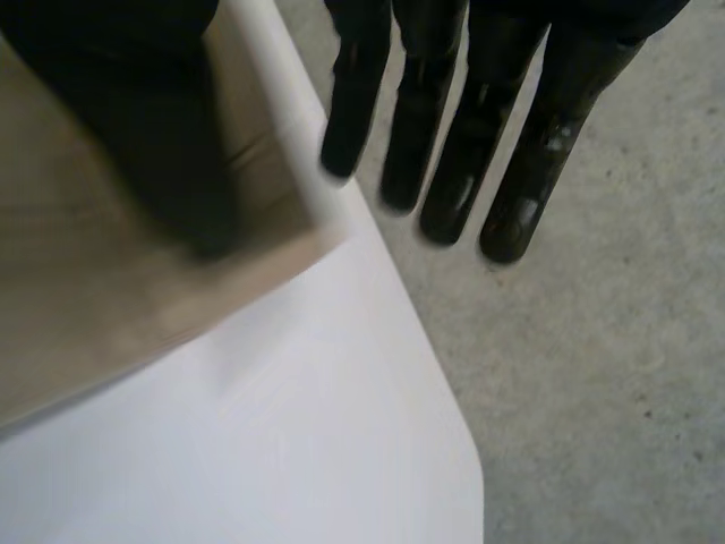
The distance between the lens and the surface at (385, 98) is 20.8 inches.
The distance between the lens and the surface at (359, 237) is 19.8 inches.
The distance between the lens and the surface at (508, 496) is 23.6 inches.
The distance between the lens and the surface at (314, 523) is 8.6 inches.
The distance between the lens and the surface at (325, 65) is 21.1 inches.
The distance between the lens and the surface at (327, 82) is 21.3 inches.
The depth of the surface at (383, 410) is 13.8 inches.
